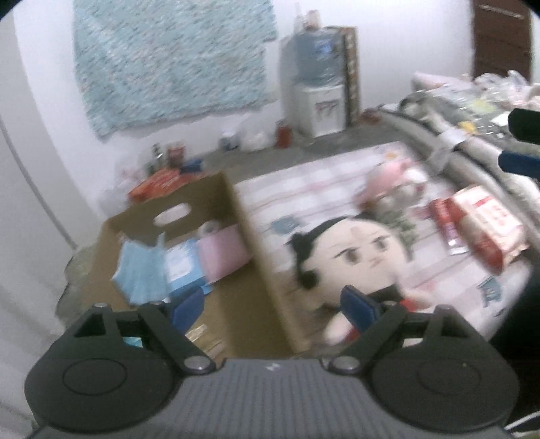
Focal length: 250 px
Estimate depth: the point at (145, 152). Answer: 1.594 m
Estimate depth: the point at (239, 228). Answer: 0.473 m
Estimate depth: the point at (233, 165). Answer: 1.600 m
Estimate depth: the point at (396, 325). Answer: 0.074 m
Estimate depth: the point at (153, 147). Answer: 1.562 m
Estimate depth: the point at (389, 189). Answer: 0.429 m
